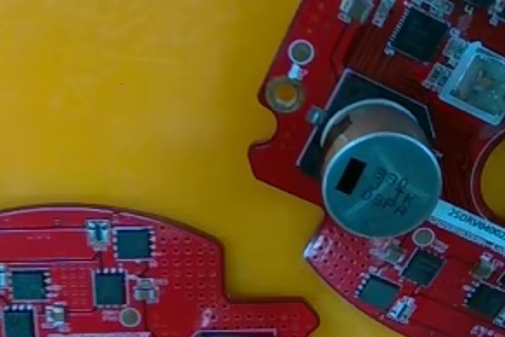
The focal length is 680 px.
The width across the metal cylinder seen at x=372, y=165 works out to 1.6 centimetres.
